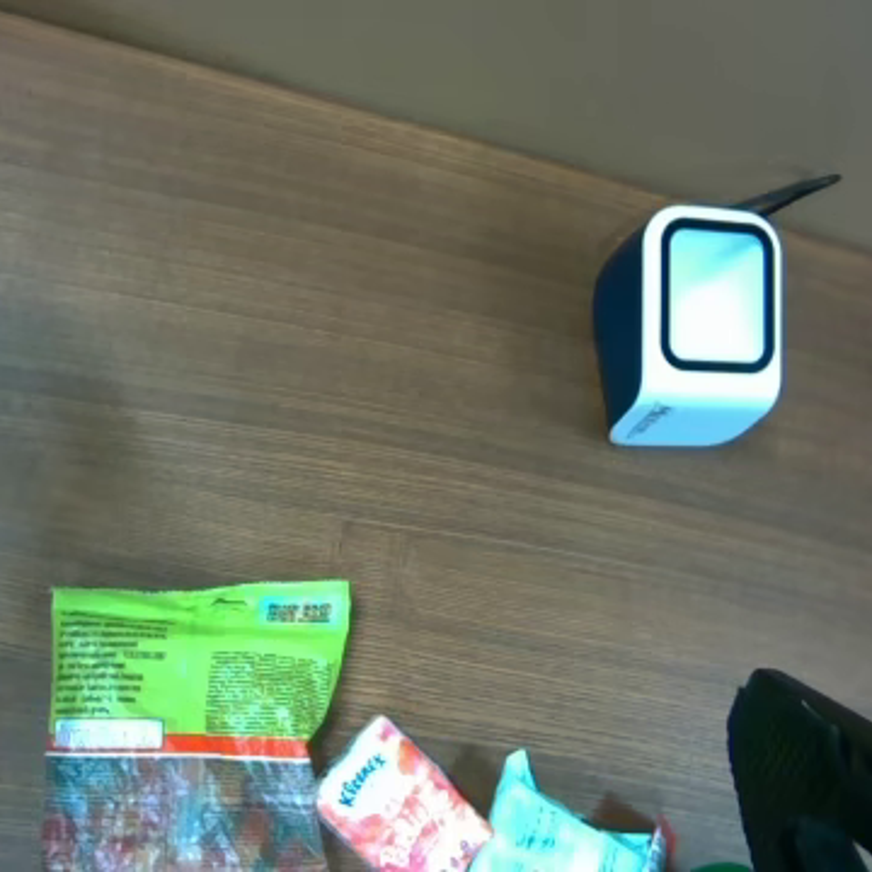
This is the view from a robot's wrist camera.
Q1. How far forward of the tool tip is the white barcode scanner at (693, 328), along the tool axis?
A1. approx. 34.4 centimetres

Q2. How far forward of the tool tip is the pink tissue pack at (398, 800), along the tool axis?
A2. approx. 17.7 centimetres

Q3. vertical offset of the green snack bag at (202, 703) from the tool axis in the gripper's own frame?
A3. down by 19.5 centimetres

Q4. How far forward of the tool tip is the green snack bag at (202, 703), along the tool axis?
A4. approx. 19.8 centimetres

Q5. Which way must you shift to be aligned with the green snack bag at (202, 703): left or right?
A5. left

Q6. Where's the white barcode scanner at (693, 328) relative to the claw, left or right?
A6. right

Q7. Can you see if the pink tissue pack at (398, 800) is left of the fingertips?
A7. no

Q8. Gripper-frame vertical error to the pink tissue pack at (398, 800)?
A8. down by 23.3 centimetres

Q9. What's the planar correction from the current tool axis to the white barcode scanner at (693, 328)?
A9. right by 19.3 centimetres; down by 6.4 centimetres

